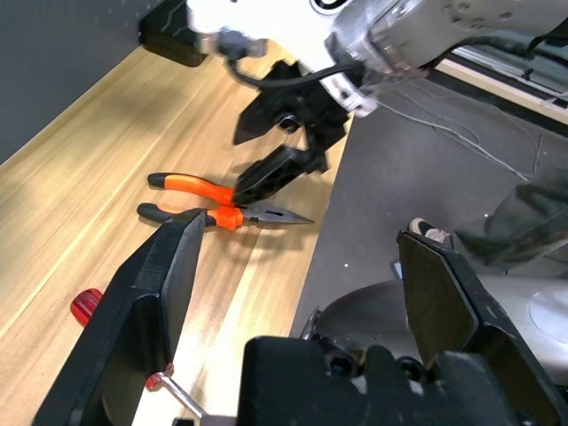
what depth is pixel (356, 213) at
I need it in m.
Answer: 1.130
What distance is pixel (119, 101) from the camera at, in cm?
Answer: 39.8
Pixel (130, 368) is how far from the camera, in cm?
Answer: 7.7
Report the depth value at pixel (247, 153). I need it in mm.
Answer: 378
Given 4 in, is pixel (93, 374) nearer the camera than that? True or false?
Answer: True.
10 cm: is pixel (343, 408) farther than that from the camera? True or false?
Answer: False.
